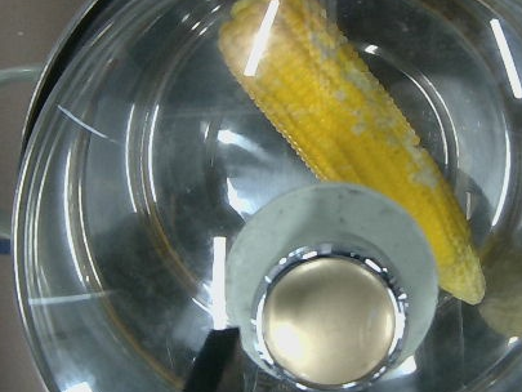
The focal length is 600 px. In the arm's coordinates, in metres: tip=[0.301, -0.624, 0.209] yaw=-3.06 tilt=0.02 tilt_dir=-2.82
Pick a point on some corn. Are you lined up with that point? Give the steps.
Corn: at (286, 54)
Going straight down, the gripper lands at: (384, 333)
Gap right in the image ≈ -0.033 m
Gap up in the image ≈ 0.081 m
Image right, in the arm's axes = (cos(yaw), sin(yaw)) = (cos(-3.06), sin(-3.06)) = (-0.997, -0.082)
Image up, in the arm's axes = (-sin(yaw), cos(yaw)) = (0.082, -0.997)
Move = gap right · image right + gap up · image up = -0.033 · (-0.997, -0.082) + 0.081 · (0.082, -0.997) = (0.040, -0.078) m
Target = tip + move = (0.301, -0.624) + (0.040, -0.078) = (0.341, -0.702) m
Distance to move = √(0.040² + (-0.078)²) = 0.088 m
Lined up (within 0.02 m)? 0.088 ≥ 0.02, so no
